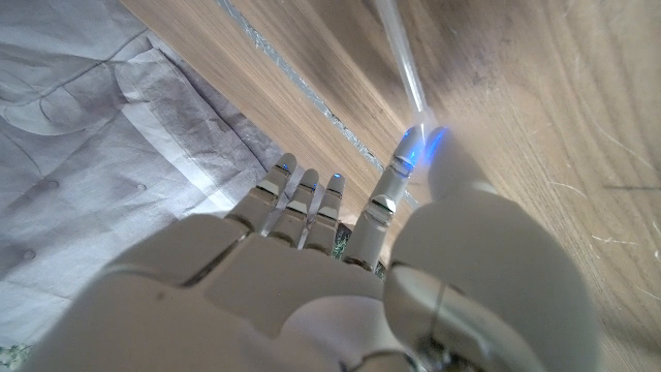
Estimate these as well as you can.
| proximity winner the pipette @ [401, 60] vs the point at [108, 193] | the pipette @ [401, 60] |
